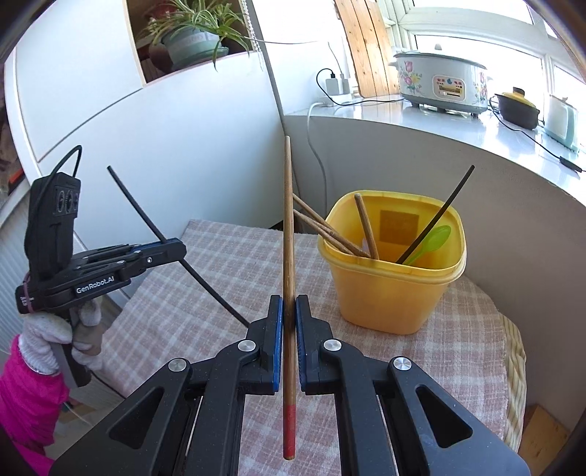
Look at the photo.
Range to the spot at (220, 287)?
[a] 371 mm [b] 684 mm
a

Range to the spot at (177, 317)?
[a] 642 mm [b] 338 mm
b

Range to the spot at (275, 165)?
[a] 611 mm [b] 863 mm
a

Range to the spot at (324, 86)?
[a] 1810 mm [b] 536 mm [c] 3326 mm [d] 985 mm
b

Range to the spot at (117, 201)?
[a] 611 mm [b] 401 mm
b

